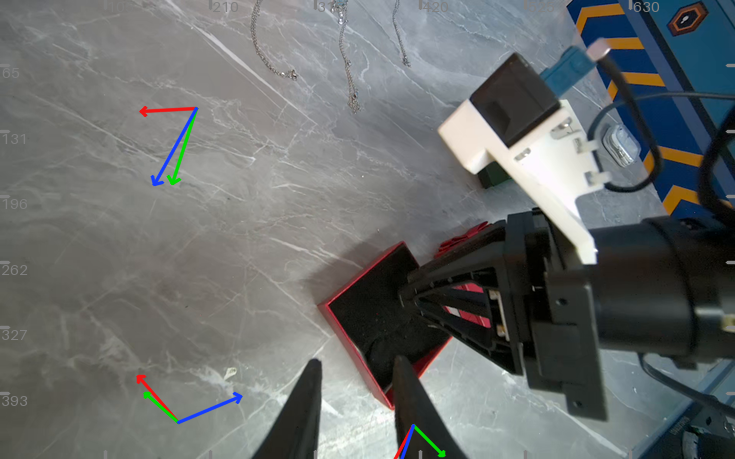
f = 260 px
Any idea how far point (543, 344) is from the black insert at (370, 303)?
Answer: 11.2 cm
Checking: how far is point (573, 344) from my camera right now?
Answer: 10.6 cm
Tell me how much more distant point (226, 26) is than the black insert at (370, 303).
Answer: 4.8 cm
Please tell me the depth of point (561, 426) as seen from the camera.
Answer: 25.8 cm
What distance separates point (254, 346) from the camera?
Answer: 18.3 cm
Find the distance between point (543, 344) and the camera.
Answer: 11.2 cm
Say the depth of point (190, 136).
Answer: 20.6 cm
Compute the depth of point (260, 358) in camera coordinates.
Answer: 18.3 cm
